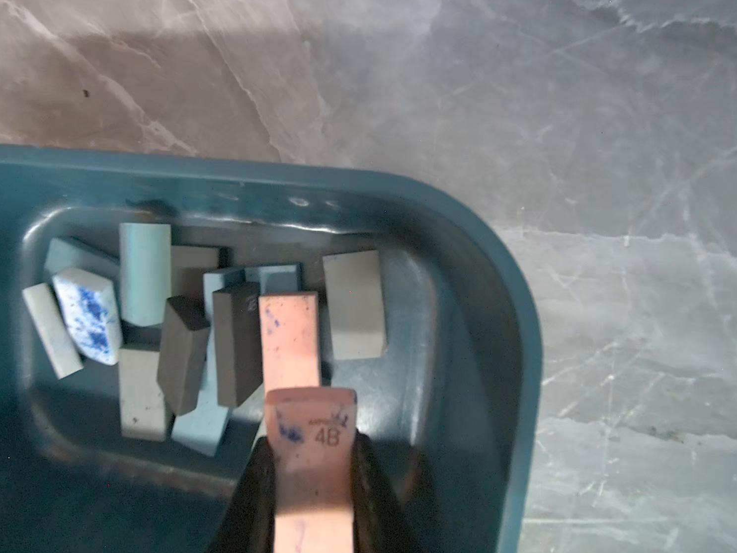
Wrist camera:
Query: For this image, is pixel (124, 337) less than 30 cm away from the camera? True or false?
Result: true
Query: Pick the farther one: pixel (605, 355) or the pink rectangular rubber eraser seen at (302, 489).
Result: pixel (605, 355)
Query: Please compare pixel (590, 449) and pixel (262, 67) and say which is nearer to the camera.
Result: pixel (262, 67)
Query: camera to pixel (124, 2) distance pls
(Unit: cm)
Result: 14.1
